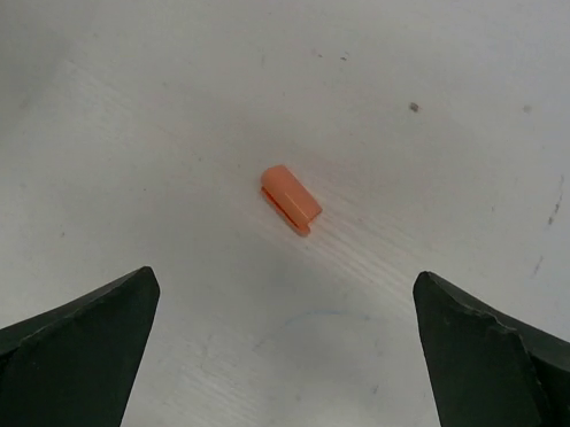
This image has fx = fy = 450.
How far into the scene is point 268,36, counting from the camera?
0.298 m
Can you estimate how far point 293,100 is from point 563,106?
0.176 m
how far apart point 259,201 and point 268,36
0.109 m
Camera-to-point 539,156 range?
0.282 m
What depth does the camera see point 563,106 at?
0.285 m
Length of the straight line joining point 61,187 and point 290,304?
0.164 m
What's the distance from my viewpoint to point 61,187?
0.294 m
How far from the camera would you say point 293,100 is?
0.293 m
